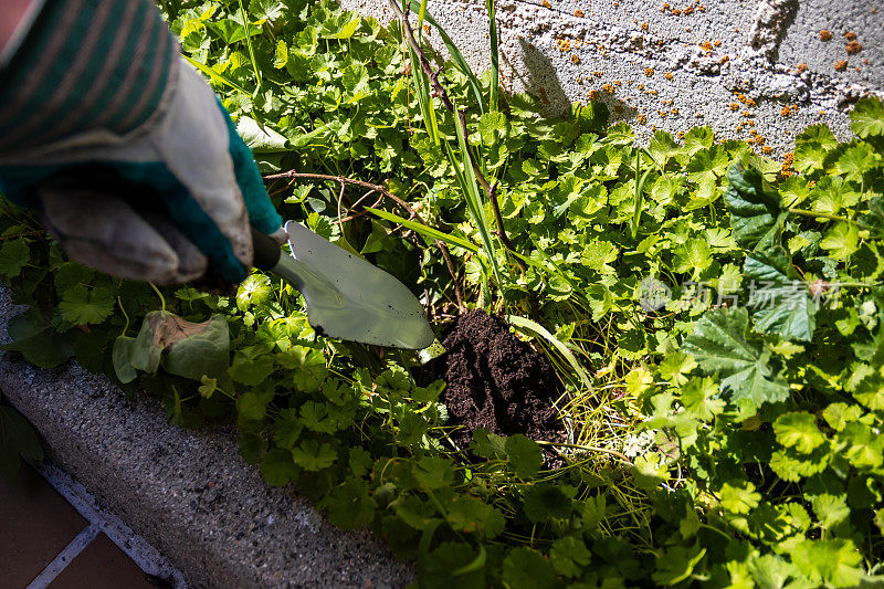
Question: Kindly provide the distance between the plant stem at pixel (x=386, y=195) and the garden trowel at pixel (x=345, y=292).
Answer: About 14.9 centimeters.

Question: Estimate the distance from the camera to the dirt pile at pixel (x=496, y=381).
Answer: About 70.1 centimeters.

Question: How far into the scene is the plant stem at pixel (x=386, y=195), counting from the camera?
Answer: About 78.1 centimeters.

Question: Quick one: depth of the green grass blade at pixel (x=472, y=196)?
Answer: About 63.2 centimeters.

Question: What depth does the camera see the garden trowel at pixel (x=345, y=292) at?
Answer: About 67.8 centimeters.

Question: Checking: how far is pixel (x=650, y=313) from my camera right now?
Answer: About 68.2 centimeters.

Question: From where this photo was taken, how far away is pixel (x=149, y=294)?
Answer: About 71.2 centimeters.

